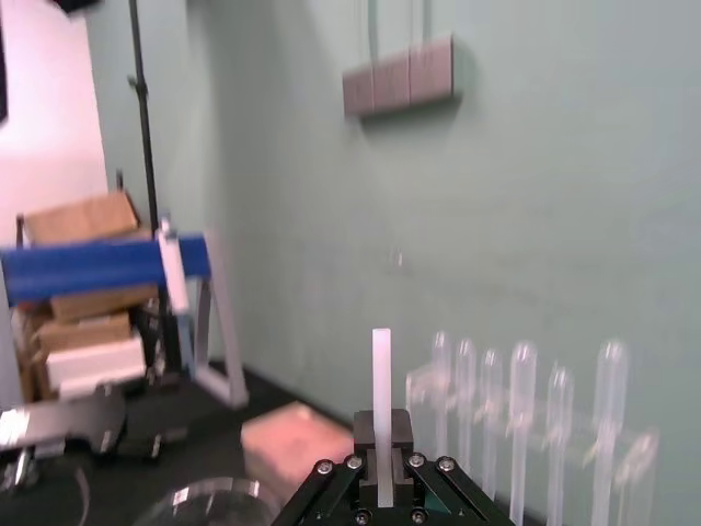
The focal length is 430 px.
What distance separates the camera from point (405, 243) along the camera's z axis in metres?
0.856

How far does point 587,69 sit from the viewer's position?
57.9 centimetres

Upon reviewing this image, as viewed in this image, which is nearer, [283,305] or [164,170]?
[283,305]

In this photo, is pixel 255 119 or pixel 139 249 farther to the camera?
pixel 255 119

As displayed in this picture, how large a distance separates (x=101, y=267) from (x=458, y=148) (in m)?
0.582

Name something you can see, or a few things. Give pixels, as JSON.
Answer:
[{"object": "stirring rod", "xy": [380, 366]}]

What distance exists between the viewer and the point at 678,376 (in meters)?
0.551

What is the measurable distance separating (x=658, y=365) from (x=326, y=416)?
0.461 m

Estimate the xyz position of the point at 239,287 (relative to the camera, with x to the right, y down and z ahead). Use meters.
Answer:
(-0.371, 0.057, 1.387)

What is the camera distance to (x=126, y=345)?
1.608m

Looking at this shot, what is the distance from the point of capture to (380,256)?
2.985 ft

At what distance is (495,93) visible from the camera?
677 mm

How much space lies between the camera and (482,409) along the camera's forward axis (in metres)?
0.294

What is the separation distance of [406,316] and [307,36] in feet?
2.186

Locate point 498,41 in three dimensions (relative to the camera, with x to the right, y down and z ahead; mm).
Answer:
(222, -353, 660)

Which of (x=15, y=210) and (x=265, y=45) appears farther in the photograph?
(x=15, y=210)

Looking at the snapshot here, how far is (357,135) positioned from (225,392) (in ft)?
1.863

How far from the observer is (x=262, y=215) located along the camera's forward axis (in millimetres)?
1224
